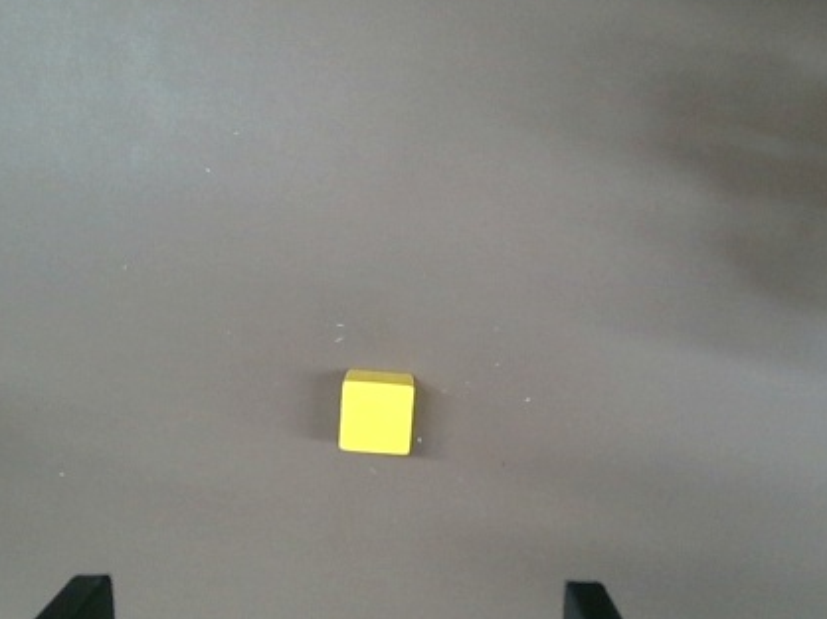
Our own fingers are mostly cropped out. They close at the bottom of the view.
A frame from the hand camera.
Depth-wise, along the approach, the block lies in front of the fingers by 36.7 cm.
